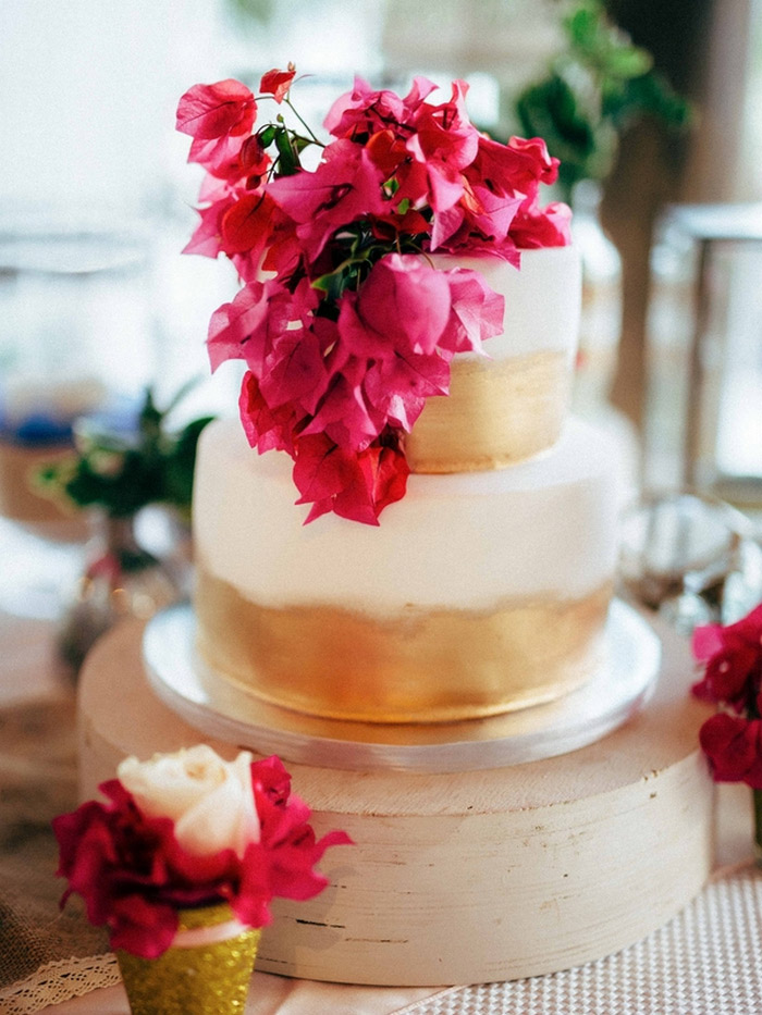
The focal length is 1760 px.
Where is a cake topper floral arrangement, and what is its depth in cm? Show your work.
Pixel: (354, 265)
Edge pixels: (331, 510), (370, 89)
Size in the image = √((370 − 331)² + (510 − 89)²) = 423 px
Physical size ≈ 22.2 cm
Distance = focal length × physical size ÷ size in the image = 1760 × 22.2 ÷ 423 = 92.4 cm
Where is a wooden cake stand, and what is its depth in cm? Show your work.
Pixel: (463, 841)
Edge pixels: (84, 797), (707, 867)
Size in the image = √((707 − 84)² + (867 − 797)²) = 627 px
Physical size ≈ 35.6 cm
Distance = focal length × physical size ÷ size in the image = 1760 × 35.6 ÷ 627 = 99.9 cm
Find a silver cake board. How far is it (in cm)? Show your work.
Pixel: (404, 739)
Edge pixels: (156, 691), (639, 708)
Size in the image = √((639 − 156)² + (708 − 691)²) = 483 px
Physical size ≈ 28.8 cm
Distance = focal length × physical size ÷ size in the image = 1760 × 28.8 ÷ 483 = 104.9 cm
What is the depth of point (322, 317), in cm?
92.2
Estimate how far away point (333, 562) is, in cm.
101.3
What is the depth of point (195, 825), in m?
0.867
